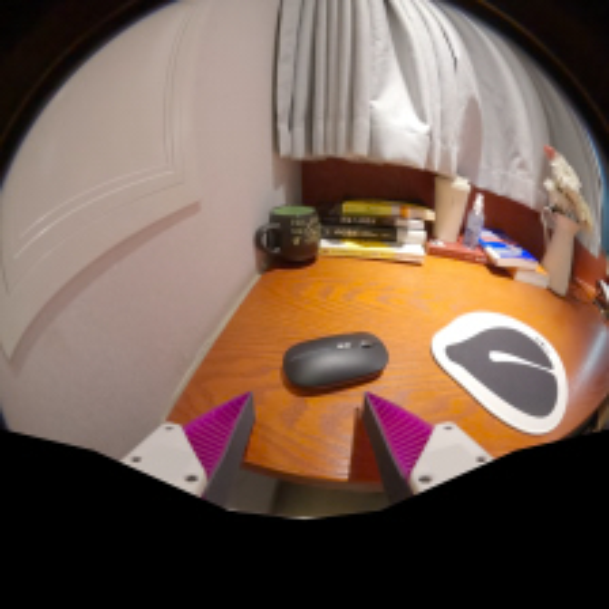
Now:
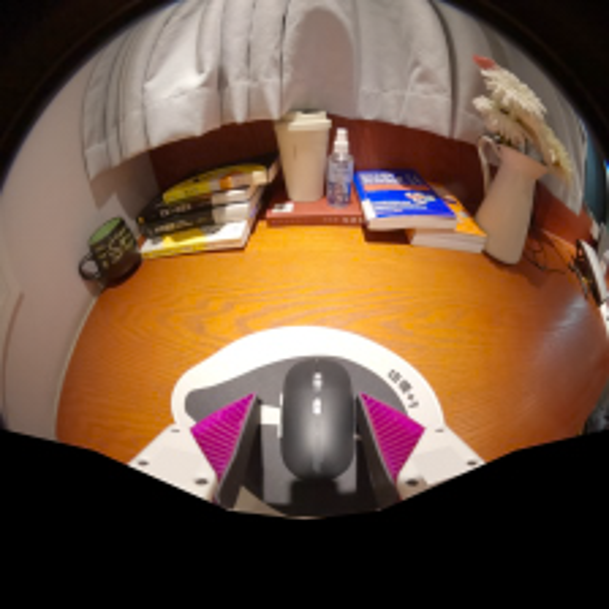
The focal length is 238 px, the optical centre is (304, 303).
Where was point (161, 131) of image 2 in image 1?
[395, 152]
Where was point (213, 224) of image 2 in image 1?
[395, 241]
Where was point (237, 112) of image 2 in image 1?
[435, 164]
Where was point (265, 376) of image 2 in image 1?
[485, 337]
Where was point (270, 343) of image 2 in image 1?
[478, 320]
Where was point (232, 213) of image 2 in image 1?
[412, 236]
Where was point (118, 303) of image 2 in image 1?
[307, 282]
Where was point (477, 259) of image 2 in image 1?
[545, 292]
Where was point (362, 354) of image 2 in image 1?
[521, 328]
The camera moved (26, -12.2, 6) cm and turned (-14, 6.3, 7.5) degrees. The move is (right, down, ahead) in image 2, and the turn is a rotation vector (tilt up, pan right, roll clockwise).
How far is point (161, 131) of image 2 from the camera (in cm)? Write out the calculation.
In image 1: (395, 152)
Lens distortion: too large to triangulate
Estimated depth ≈ 19.4 cm
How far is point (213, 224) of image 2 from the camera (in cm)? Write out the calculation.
In image 1: (395, 241)
Lens distortion: too large to triangulate
Estimated depth ≈ 35.9 cm
